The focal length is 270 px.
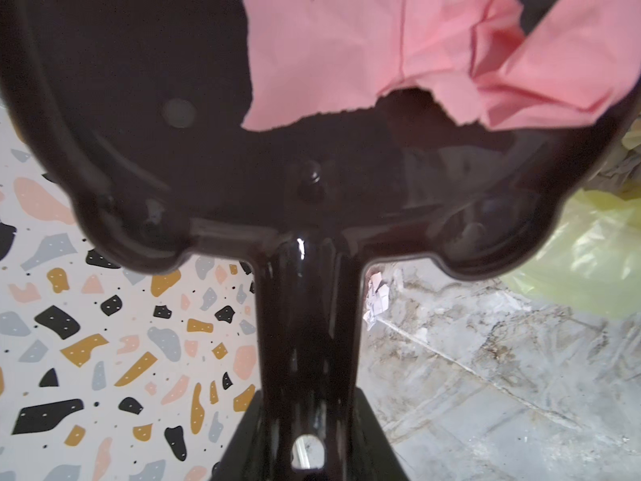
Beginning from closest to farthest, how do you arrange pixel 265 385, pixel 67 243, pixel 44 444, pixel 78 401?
1. pixel 265 385
2. pixel 44 444
3. pixel 78 401
4. pixel 67 243

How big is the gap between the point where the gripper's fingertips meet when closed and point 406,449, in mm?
367

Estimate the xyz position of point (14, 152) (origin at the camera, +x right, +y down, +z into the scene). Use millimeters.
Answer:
(-406, -110, 339)

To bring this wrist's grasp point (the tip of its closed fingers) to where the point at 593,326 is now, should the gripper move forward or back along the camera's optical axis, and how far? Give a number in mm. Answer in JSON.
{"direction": "forward", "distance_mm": 186}

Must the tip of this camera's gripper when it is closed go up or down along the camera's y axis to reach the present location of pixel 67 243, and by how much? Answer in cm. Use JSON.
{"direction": "up", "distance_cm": 5.2}

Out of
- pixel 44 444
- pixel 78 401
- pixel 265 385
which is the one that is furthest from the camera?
pixel 78 401

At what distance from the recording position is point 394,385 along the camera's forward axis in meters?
0.378

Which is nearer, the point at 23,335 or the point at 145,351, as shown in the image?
the point at 23,335

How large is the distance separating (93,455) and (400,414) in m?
0.395

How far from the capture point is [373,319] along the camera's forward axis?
400mm

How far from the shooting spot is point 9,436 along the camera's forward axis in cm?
25.5

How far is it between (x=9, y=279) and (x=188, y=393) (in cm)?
26.8

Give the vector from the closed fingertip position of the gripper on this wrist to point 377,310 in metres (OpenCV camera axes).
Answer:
(0.088, 0.041, 0.307)

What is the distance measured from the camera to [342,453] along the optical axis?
66 millimetres

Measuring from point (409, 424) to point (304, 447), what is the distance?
1.225 feet

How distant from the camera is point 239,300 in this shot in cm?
54.5

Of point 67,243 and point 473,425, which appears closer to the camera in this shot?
point 473,425

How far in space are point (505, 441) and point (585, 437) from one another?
0.070 metres

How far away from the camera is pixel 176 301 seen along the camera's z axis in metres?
0.443

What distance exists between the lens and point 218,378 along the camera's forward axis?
453 mm

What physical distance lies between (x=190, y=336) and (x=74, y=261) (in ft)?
0.638

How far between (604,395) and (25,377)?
2.008ft

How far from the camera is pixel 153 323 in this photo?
0.403 metres

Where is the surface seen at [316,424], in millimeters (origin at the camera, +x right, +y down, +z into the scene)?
(-1, 47, 72)

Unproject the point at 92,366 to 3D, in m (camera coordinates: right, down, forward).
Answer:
(-0.299, 0.155, 0.328)

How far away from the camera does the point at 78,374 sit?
315mm

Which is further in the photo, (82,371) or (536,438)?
(82,371)
